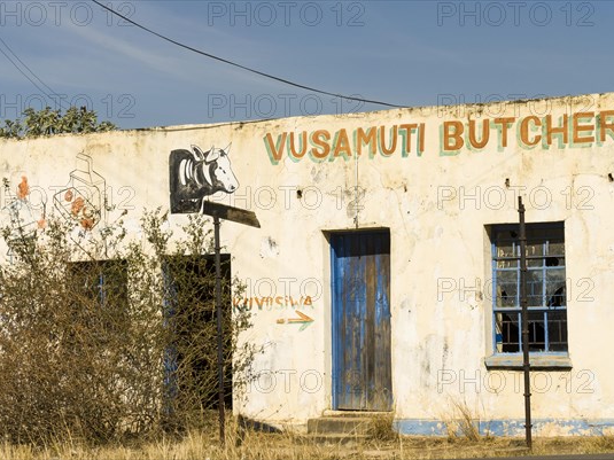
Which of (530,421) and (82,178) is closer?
(530,421)

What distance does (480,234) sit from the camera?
15.8m

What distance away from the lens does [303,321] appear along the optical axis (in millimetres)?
16861

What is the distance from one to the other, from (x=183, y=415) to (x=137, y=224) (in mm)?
3376

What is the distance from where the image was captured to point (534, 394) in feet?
50.3

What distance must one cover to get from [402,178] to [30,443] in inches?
224

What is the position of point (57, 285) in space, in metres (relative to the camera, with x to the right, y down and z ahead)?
(-3.11, 0.69, 15.85)

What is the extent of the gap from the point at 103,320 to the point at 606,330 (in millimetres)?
6102

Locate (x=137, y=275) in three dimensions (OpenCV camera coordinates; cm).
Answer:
(-224, 60, 1673)

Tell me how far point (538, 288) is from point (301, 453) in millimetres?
3829

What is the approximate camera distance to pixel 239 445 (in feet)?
51.1

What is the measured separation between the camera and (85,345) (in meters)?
15.4

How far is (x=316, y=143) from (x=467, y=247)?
2519 millimetres

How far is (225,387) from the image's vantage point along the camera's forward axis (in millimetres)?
17794

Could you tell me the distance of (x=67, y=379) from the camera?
1535 cm

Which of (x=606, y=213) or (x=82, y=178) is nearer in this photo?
(x=606, y=213)

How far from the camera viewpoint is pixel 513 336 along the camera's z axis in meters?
15.9

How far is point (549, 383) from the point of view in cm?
1530

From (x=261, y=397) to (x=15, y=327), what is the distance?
11.2 feet

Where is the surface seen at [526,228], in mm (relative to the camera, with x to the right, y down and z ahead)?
(2738, -14, 15816)
